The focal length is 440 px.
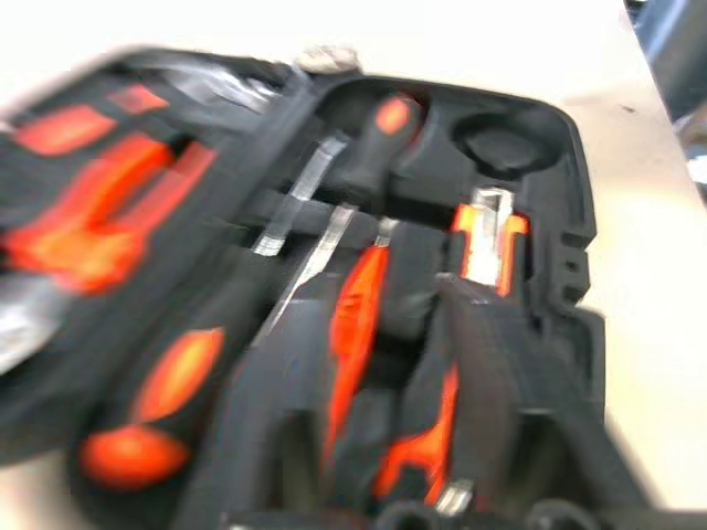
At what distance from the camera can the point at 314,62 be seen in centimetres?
27.8

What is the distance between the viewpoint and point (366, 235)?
0.174 metres

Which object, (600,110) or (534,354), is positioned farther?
(600,110)

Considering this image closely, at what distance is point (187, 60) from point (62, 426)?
222 millimetres

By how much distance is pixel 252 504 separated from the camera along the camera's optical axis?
0.181 ft

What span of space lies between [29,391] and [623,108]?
13.68 inches

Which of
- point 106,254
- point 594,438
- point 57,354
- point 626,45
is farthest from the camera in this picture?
point 626,45

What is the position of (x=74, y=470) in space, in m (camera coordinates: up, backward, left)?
(-0.059, -0.125, 0.080)

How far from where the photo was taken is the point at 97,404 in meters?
0.130

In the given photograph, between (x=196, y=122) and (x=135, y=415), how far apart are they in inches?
6.16

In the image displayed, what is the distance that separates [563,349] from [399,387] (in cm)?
5.5

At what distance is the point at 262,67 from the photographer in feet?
0.841

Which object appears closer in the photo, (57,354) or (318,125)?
(57,354)

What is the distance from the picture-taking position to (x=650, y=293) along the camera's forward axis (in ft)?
0.623

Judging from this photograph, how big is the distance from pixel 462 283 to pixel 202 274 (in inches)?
4.00

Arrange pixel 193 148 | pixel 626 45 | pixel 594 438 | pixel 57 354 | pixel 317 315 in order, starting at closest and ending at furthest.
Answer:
1. pixel 594 438
2. pixel 317 315
3. pixel 57 354
4. pixel 193 148
5. pixel 626 45

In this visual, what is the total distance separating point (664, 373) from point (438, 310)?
9.3 cm

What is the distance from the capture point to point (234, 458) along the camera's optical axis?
6.0 centimetres

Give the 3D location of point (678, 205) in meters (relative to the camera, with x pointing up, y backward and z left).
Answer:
(0.032, -0.227, -0.171)

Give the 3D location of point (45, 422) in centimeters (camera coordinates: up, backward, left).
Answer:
(-4.6, -13.0, 9.2)

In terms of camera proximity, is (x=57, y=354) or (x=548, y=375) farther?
(x=57, y=354)

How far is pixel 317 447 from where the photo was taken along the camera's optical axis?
0.068 metres

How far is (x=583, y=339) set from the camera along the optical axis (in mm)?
141
